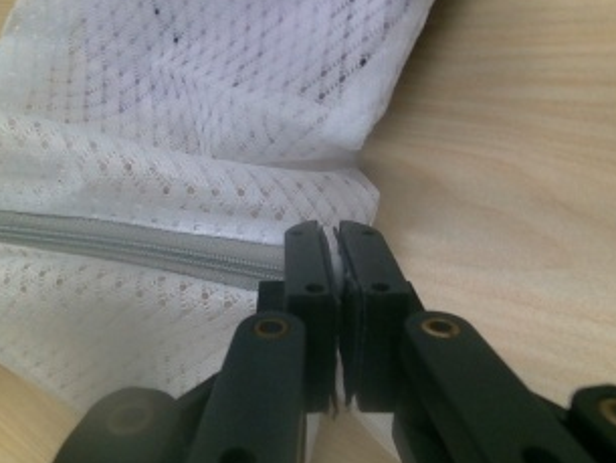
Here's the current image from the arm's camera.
depth to the spot at (297,67):
0.151 meters
sensor-to-spot at (314,172) distance:
0.152 meters
line length the spot at (37,209) to the spot at (542,106):
0.193 meters
sensor-to-spot at (554,81) distance:
0.149 meters
the spot at (542,106) camera distance:
0.148 meters
estimated depth of the spot at (354,312):
0.078 meters
